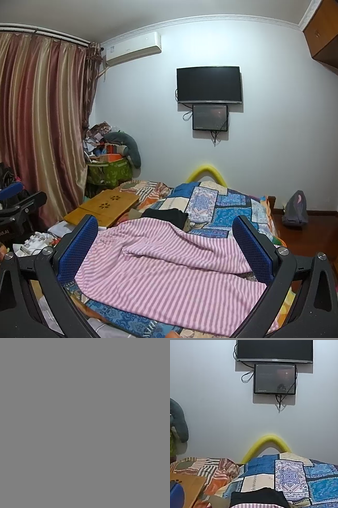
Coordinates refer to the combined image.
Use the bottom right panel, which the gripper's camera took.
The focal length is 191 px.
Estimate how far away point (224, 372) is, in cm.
179.3
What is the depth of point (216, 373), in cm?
179.4
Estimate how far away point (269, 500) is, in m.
0.72
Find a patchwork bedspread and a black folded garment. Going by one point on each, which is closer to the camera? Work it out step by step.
Patchwork bedspread: pixel (292, 474), depth ≈ 99.4 cm
Black folded garment: pixel (259, 496), depth ≈ 75.9 cm
Compare the depths: 75.9 < 99.4
Closer to the camera: black folded garment
